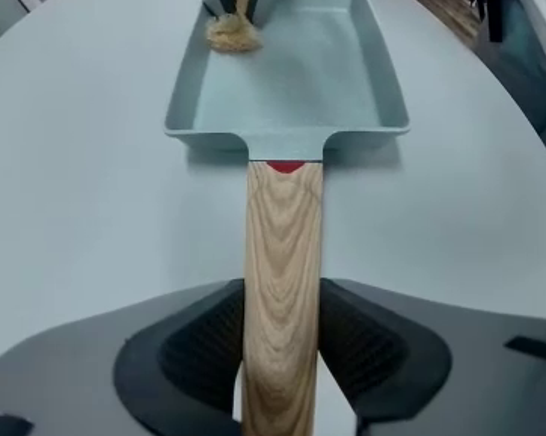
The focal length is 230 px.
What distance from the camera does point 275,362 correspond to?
10.1cm

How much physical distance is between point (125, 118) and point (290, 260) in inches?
7.39

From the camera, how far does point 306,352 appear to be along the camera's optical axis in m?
0.10

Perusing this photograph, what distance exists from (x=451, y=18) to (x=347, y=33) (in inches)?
78.60

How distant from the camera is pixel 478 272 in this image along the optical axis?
131mm

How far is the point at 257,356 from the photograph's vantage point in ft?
0.34

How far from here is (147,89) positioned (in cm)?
17.6

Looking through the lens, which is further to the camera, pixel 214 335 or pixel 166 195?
pixel 166 195

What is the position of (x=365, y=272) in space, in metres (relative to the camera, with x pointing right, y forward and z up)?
(0.057, 0.138, -0.035)

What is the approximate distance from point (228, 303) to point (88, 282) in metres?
0.13

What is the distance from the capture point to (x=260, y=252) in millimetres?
108

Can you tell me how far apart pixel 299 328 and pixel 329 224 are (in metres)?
0.07

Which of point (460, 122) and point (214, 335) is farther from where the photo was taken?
point (460, 122)

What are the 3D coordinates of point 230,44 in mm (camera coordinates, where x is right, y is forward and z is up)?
(-42, 169, 158)

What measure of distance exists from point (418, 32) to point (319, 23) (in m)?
0.12

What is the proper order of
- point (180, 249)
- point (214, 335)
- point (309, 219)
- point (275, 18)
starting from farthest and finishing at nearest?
point (275, 18) > point (180, 249) > point (309, 219) > point (214, 335)

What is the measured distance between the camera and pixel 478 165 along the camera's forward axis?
148mm

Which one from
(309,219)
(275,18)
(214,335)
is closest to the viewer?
(214,335)

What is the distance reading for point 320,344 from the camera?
10.7 cm

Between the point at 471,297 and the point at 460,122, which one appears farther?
the point at 460,122

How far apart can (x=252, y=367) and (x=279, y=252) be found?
0.06 meters

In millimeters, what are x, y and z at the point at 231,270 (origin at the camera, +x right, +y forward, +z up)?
(-25, 141, -33)

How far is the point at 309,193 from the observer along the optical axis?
10.9 centimetres
